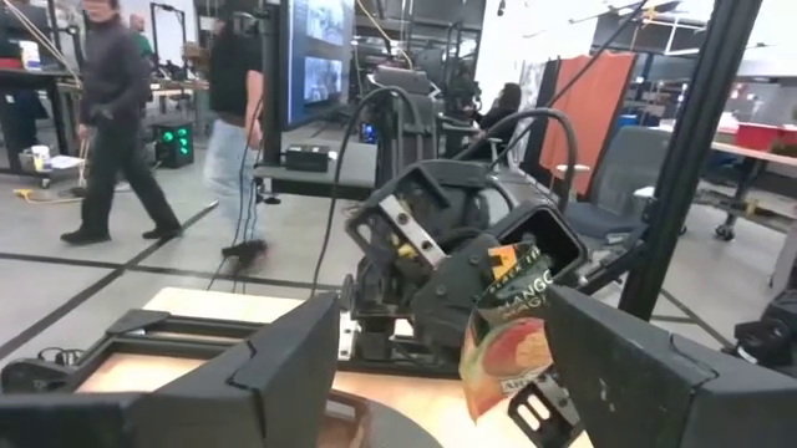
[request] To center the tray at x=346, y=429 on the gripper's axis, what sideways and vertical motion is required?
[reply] left 0.072 metres and down 0.308 metres
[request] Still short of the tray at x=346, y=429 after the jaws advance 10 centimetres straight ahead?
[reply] yes
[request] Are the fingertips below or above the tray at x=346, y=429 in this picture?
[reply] above
